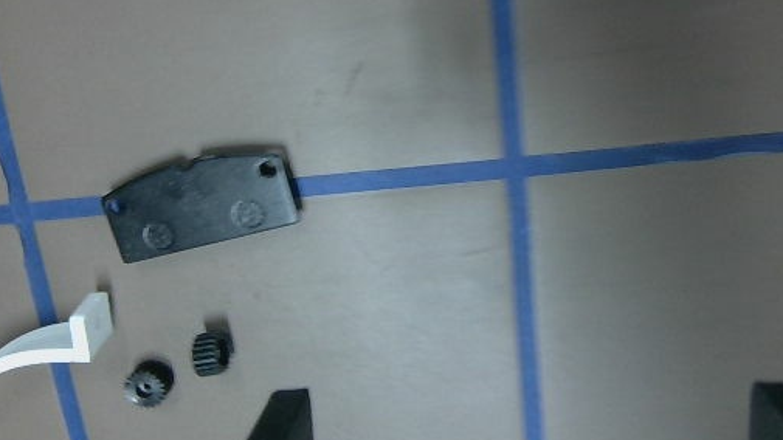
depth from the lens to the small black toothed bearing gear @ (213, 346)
approx. 0.349 metres
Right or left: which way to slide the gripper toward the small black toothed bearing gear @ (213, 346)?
left
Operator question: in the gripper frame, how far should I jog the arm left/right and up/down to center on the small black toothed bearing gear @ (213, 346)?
left 0.139 metres, then down 0.062 metres
